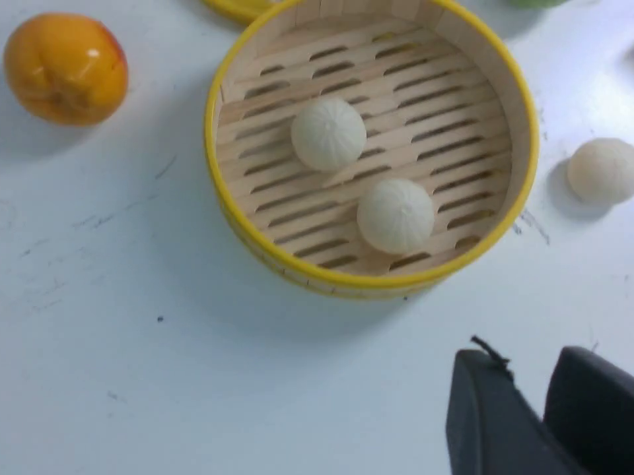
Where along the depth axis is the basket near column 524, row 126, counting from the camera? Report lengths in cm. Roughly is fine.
41
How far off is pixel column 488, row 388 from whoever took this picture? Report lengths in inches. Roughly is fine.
4
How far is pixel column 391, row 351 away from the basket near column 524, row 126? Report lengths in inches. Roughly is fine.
7
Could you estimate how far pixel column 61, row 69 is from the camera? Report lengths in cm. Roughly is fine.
38
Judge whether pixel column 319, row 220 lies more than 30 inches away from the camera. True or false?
false
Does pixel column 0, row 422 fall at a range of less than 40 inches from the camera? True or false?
true
